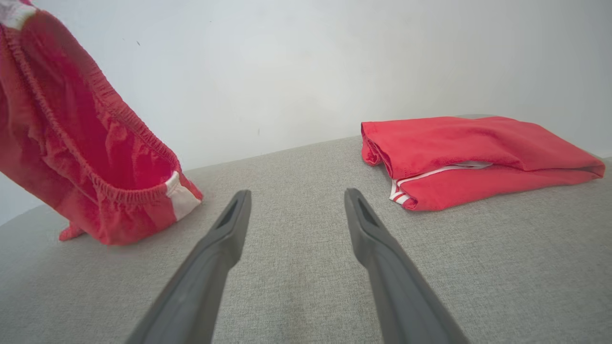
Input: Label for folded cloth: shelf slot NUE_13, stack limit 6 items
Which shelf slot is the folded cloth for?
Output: The folded cloth goes in shelf slot NUE_13.
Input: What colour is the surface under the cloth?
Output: Grey
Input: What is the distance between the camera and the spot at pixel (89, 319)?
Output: The camera depth at the spot at pixel (89, 319) is 19.4cm.
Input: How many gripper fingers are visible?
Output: There are two gripper fingers visible.
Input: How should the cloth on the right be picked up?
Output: Grip it gently through all its layers and lift slowly so it stays folded.
